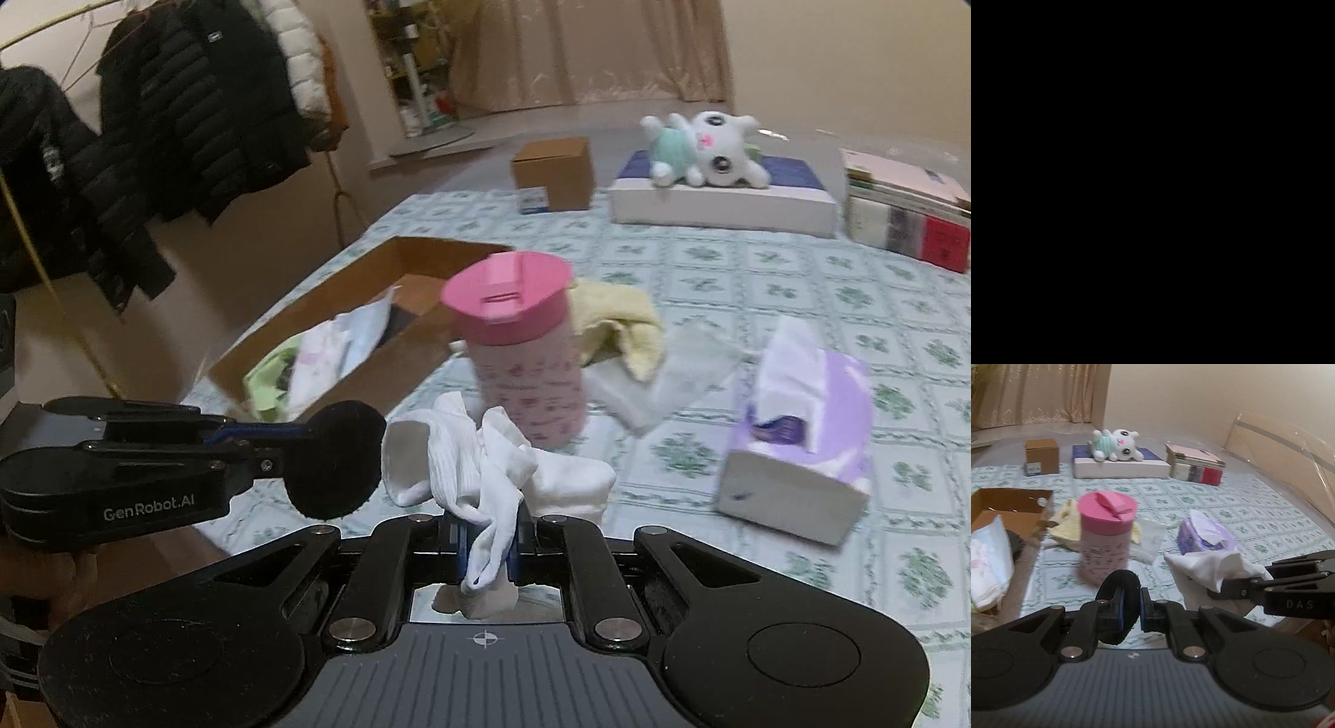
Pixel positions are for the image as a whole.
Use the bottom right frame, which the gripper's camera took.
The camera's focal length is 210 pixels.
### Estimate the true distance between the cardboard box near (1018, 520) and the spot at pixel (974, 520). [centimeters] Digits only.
12.5

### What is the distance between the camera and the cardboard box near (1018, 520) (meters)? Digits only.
0.407

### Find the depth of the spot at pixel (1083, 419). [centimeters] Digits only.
174.5

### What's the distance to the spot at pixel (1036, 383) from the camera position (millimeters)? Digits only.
1321

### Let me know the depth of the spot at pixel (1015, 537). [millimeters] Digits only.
327

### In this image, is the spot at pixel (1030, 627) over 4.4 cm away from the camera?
Yes.

